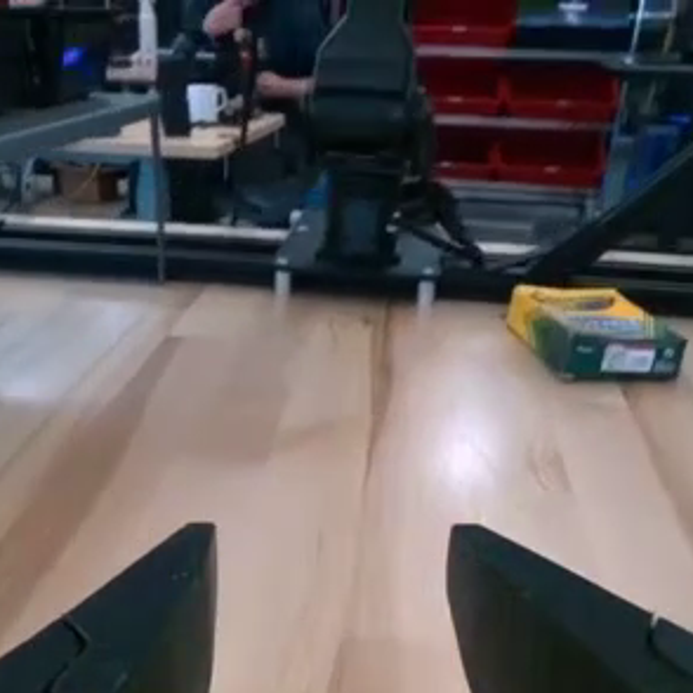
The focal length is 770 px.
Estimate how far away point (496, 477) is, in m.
0.350
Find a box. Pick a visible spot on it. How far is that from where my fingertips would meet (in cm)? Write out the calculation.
Where the fingertips would meet: at (338, 564), depth ≈ 11.0 cm
Box: at (599, 340), depth ≈ 43.8 cm
Forward = object depth − fingertip depth = 43.8 − 11.0 = 32.8 cm
Right of the fingertips ≈ 18.1 cm
Down from the fingertips ≈ -7.1 cm
Total distance = √(forward² + right² + down²) = √(32.8² + 18.1² + (-7.1)²) = 38.1 cm
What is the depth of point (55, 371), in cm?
44.7
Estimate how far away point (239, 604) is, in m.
0.270
